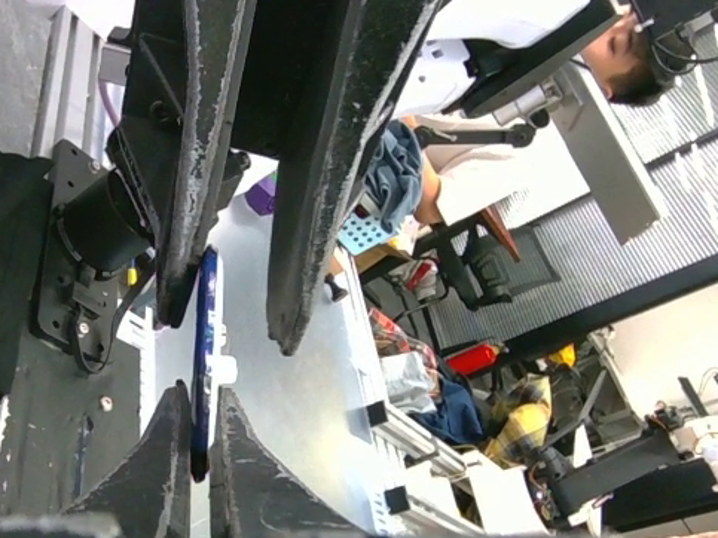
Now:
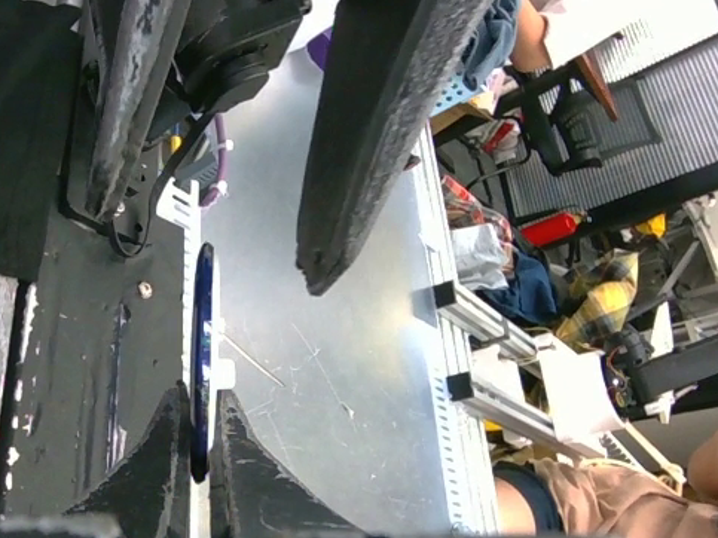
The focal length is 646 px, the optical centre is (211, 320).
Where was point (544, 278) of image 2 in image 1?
[468, 402]
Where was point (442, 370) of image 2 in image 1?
[379, 485]
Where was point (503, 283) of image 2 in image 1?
[431, 407]
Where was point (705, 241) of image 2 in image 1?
[611, 369]
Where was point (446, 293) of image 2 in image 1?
[378, 412]
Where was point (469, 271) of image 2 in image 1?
[399, 396]
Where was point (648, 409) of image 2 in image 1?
[572, 520]
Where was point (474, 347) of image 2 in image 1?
[408, 463]
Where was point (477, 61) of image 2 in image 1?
[391, 208]
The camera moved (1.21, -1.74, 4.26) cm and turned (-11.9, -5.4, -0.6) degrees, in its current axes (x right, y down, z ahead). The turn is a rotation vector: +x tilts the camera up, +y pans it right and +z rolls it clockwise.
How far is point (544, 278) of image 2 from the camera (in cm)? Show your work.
In image 1: (468, 402)
Lens distortion: small
Corrected for the turn = (468, 402) rotated by (11.9, 5.4, 0.6) degrees = (540, 271)
Disparity in y = 271 - 278 = -7 px, too small to triangulate
Depth by eye ≈ 134.1 cm
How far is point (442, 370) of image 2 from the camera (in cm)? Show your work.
In image 1: (379, 485)
Lens distortion: small
Corrected for the turn = (379, 485) rotated by (11.9, 5.4, 0.6) degrees = (439, 352)
Disparity in y = 352 - 370 = -18 px
Pixels from centre = 352 - 320 = 32 px
Depth = (focal length × move down - pixels from centre × move ahead) / disparity = (646 × (-1.74) - 32 × 4.26) / (-18) = (-1124.04 - 136.32) / (-18) = -1260.36 / (-18) = 70.0 cm
